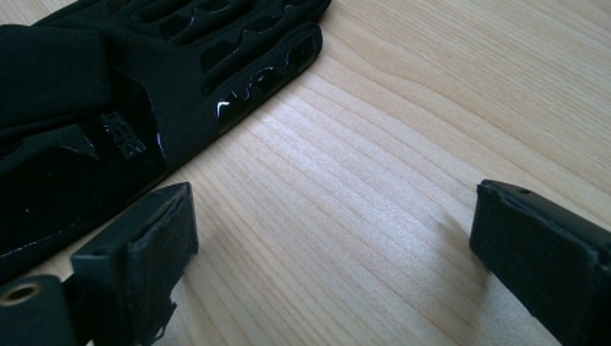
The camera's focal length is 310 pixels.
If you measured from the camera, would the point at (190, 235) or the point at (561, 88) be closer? the point at (190, 235)
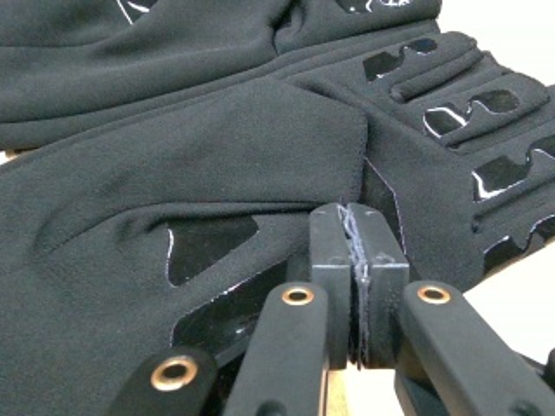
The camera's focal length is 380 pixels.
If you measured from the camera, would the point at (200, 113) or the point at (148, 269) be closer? the point at (148, 269)
